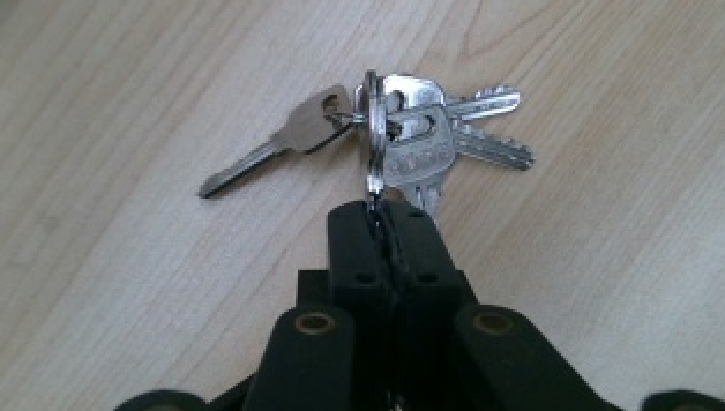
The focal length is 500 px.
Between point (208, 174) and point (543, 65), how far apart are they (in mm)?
104

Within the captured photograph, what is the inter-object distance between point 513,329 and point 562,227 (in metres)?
0.085

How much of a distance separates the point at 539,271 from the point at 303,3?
10.5cm

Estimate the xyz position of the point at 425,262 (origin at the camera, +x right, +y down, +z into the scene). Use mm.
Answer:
(11, 10, 87)

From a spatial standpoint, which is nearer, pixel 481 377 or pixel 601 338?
pixel 481 377

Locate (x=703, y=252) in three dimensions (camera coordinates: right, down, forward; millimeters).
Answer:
(98, 14, 152)

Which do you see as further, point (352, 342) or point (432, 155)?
point (432, 155)

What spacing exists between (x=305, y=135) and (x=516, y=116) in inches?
2.44

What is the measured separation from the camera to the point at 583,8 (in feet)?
0.505

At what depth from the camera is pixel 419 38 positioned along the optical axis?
0.151 meters

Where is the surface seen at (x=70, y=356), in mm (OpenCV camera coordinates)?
(-87, 45, 141)

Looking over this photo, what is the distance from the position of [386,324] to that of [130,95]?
110mm

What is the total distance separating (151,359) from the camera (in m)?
0.142

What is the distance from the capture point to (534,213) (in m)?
0.150

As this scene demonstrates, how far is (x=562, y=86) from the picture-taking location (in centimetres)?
15.2

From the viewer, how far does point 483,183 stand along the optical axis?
150 mm

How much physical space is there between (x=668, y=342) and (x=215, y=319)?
0.131 meters

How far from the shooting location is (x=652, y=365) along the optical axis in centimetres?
14.9

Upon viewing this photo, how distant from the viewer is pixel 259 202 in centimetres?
14.6

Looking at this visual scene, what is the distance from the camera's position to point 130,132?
145 mm
